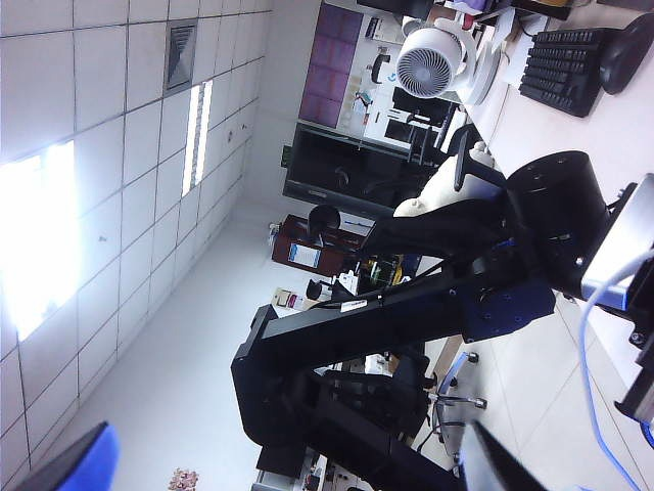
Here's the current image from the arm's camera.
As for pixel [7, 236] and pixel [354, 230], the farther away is pixel [354, 230].
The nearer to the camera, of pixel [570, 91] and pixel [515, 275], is pixel [515, 275].
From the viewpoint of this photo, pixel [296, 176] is 6.23 meters away.
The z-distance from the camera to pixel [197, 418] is 3.87 meters.
